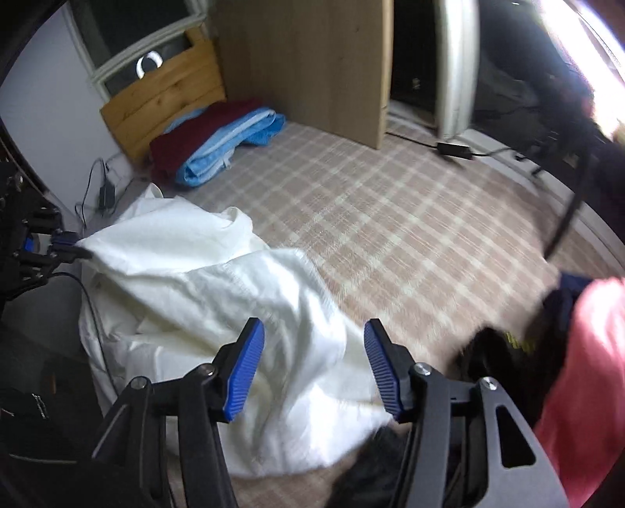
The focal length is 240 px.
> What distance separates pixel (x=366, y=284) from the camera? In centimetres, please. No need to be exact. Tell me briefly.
About 25 cm from the camera.
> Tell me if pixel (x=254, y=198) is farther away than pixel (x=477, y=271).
yep
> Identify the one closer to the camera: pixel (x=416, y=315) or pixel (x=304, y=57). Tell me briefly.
I'd say pixel (x=416, y=315).
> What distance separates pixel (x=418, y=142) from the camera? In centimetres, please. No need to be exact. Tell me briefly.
Its depth is about 37 cm.
